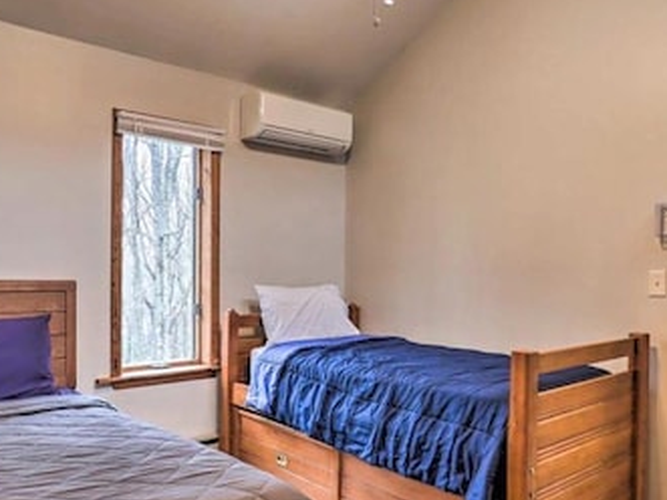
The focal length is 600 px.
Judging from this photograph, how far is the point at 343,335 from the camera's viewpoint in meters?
3.81

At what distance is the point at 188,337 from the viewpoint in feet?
12.3

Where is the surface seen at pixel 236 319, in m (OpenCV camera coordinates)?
(-0.59, 0.43, 3.67)

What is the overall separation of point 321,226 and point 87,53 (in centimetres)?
180

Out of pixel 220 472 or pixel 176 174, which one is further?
pixel 176 174

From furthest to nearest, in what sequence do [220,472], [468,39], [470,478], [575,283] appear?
[468,39] → [575,283] → [470,478] → [220,472]

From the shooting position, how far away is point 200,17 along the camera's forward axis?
11.1 feet

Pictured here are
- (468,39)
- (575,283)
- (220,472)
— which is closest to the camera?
(220,472)

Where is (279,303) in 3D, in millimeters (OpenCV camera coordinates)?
(-333, 340, 3723)

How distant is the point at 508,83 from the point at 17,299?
2.84 m

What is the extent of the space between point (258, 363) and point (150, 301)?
0.78 m

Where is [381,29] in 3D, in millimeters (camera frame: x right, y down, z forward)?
(310, -1374, 3854)

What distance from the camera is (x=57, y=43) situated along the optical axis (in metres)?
3.22

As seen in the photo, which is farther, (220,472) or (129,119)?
(129,119)

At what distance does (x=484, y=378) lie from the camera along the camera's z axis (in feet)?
8.36

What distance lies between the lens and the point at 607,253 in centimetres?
293

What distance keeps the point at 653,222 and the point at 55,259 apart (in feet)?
9.76

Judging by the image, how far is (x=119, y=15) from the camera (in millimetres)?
3215

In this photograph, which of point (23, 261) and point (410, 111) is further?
point (410, 111)

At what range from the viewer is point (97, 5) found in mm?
3119

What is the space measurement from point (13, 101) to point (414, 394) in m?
2.41

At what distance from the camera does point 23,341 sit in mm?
2728

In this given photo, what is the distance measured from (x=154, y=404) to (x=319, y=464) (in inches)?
45.0
